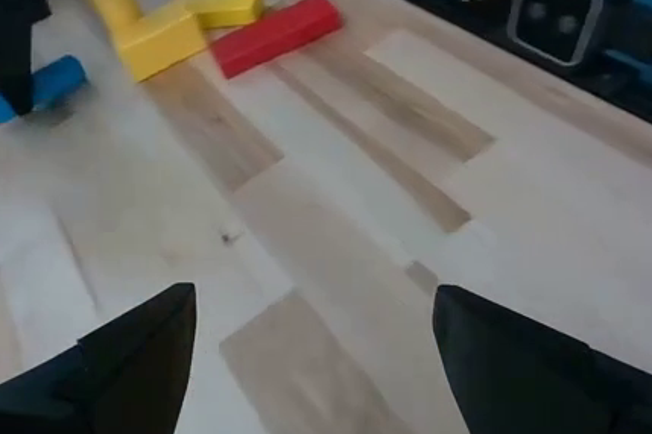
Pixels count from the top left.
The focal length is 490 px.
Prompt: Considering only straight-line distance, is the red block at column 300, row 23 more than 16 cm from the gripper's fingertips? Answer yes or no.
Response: yes

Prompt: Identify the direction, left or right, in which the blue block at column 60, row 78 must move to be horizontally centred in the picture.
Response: right

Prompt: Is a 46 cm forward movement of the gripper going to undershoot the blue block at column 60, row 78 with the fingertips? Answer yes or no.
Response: no

